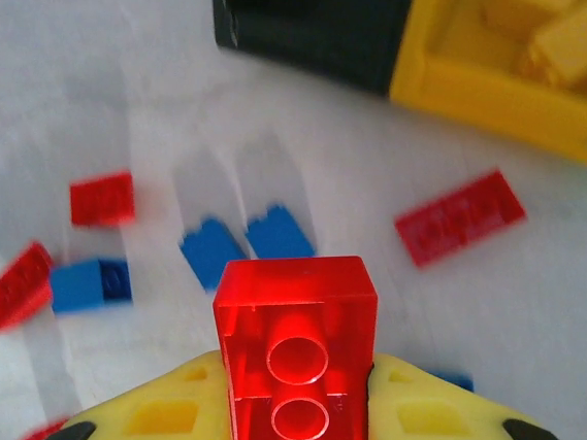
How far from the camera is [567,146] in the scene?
0.680 ft

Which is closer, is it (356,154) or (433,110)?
(433,110)

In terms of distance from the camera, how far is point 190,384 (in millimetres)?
76

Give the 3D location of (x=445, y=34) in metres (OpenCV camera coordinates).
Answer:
(0.098, -0.119, 0.261)

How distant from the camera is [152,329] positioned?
279 mm

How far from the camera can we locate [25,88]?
34.0 centimetres

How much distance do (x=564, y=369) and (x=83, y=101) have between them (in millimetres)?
379

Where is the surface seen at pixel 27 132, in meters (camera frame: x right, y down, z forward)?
(-0.220, -0.072, 0.332)

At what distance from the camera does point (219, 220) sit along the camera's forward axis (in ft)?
0.920

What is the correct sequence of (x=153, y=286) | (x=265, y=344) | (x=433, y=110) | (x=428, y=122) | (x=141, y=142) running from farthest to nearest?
1. (x=141, y=142)
2. (x=153, y=286)
3. (x=428, y=122)
4. (x=433, y=110)
5. (x=265, y=344)

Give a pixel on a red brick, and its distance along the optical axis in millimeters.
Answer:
[296, 317], 78 millimeters

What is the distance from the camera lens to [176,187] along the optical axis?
0.292 m

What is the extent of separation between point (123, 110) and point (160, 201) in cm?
8.2

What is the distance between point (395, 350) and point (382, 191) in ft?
0.323

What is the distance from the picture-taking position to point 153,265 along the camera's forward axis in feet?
0.941

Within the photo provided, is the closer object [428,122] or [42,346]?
[428,122]

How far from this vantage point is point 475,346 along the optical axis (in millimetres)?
232

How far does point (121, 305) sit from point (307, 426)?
0.242 metres
